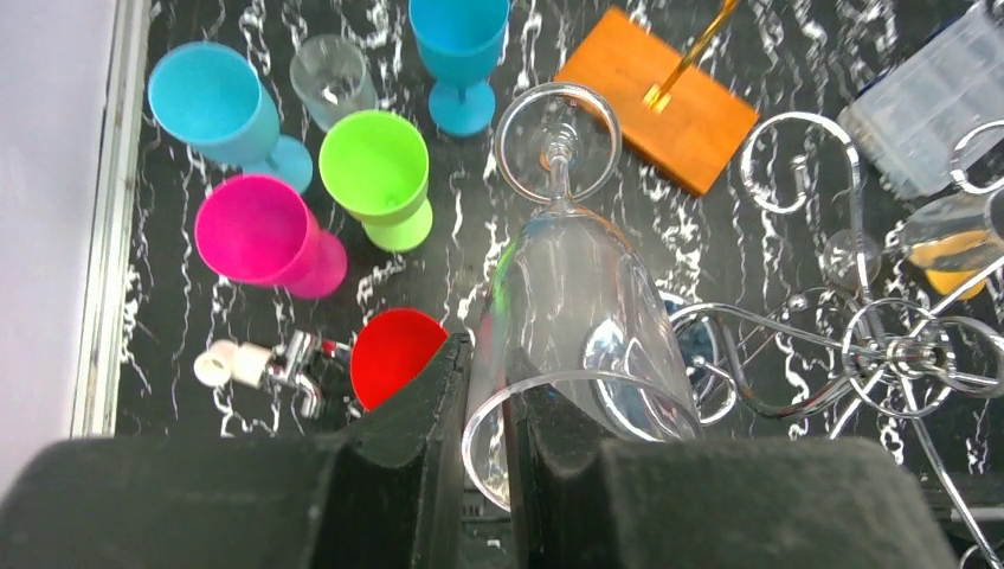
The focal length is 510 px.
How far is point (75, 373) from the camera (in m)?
0.538
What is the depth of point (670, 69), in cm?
57.9
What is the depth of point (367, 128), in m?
0.405
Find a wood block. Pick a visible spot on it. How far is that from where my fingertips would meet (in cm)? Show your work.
Where the fingertips would meet: pixel (484, 350), depth ≈ 14.9 cm
Wood block: pixel (688, 136), depth ≈ 57.0 cm
Ahead = object depth - fingertip depth = 57.0 - 14.9 = 42.1 cm
Right of the fingertips ≈ 22.1 cm
Down from the fingertips ≈ -18.8 cm
Straight-line distance = √(ahead² + right² + down²) = √(42.1² + 22.1² + (-18.8)²) = 51.1 cm
